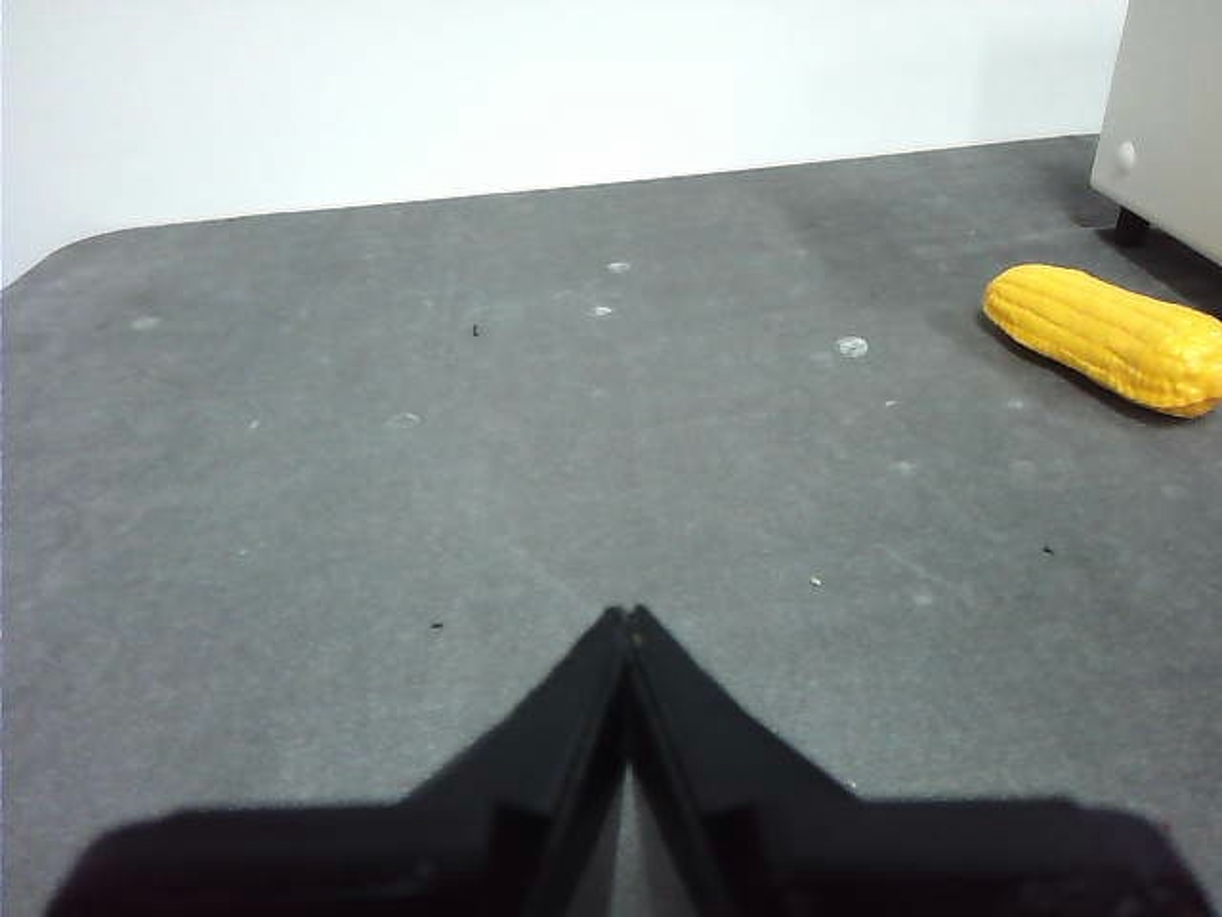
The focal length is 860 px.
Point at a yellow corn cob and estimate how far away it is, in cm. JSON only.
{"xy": [1106, 339], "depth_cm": 37.8}
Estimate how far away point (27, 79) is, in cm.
65.0
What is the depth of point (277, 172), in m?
0.706
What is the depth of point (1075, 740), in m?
0.242
